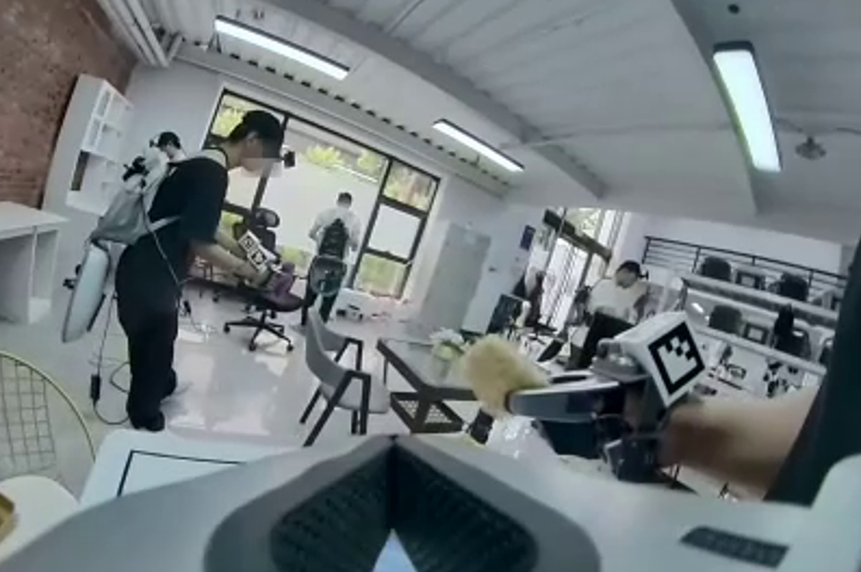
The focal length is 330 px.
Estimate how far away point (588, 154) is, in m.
3.142
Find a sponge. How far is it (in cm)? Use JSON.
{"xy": [495, 369], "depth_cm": 29.8}
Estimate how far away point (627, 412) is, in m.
0.240
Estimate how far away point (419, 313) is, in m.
4.539
